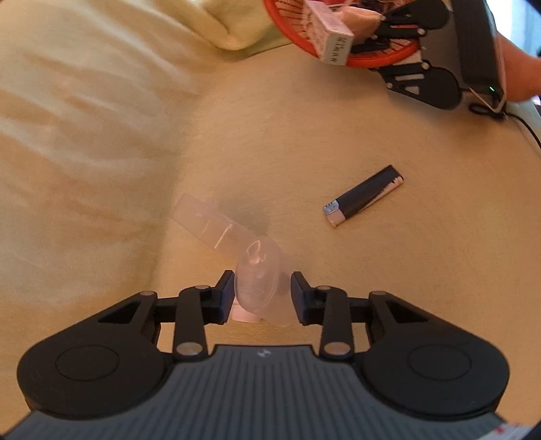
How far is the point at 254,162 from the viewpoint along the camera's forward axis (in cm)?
30.9

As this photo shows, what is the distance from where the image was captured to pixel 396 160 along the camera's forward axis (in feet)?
0.750

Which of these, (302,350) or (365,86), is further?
(365,86)

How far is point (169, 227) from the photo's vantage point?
0.321 m

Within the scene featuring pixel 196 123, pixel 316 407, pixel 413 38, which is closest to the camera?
pixel 316 407

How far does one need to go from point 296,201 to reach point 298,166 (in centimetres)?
4.5

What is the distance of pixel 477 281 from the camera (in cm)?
15.2

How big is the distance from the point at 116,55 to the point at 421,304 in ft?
1.467

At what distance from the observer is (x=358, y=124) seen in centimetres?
26.6

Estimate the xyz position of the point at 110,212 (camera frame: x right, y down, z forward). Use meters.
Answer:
(-0.175, -0.010, 0.240)

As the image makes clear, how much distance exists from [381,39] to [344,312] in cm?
30.1

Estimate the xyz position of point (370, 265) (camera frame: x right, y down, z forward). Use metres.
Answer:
(0.090, 0.039, 0.203)

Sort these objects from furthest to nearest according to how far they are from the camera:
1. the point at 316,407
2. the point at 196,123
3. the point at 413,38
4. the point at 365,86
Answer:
1. the point at 196,123
2. the point at 365,86
3. the point at 413,38
4. the point at 316,407

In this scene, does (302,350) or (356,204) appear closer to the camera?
(302,350)

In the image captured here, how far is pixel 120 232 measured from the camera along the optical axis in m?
0.251

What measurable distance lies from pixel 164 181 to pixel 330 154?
22.3 cm

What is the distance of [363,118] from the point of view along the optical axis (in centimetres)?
26.6

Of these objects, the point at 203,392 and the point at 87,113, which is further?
the point at 87,113

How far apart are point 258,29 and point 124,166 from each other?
0.377m

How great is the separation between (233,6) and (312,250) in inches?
18.79

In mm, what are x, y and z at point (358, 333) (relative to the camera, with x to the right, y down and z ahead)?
(74, 91, 180)

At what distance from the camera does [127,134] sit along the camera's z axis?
271 mm

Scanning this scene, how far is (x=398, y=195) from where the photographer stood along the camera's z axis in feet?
0.706
